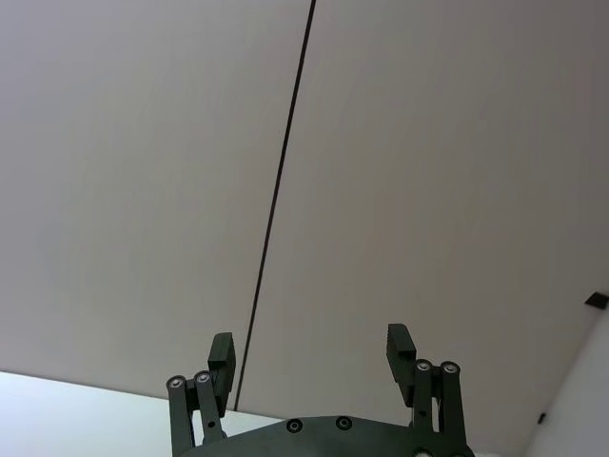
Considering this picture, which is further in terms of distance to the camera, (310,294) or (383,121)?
(310,294)

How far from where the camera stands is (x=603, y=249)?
16.86 inches

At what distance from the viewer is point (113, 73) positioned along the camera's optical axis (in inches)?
14.56

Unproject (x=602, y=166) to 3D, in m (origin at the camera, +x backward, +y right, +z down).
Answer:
(-0.396, 0.320, -0.067)

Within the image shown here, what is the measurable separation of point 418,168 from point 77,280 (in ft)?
1.357

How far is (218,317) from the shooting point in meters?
0.460

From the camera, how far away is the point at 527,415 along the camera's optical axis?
0.509 meters

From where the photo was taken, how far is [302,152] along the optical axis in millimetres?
394

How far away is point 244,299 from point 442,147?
0.282 meters

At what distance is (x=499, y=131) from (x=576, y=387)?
1.136 ft

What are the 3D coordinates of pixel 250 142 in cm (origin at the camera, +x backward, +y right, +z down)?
(-39.1, -5.4, -9.0)

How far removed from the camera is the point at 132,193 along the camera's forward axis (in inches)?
16.09

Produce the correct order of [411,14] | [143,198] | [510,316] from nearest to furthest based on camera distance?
1. [411,14]
2. [143,198]
3. [510,316]

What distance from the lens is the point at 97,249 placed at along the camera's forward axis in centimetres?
43.1

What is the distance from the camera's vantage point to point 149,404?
485mm

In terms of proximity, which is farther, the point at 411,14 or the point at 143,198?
the point at 143,198

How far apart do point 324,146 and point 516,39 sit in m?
0.208

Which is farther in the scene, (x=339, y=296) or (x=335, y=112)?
(x=339, y=296)

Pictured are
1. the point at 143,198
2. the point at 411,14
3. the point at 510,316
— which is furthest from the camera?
the point at 510,316

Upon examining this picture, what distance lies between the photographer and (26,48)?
0.363m

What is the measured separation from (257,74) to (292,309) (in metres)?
0.267

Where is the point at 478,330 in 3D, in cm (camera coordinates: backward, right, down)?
(-46.4, 21.8, 12.7)

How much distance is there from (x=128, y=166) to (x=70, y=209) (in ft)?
0.288
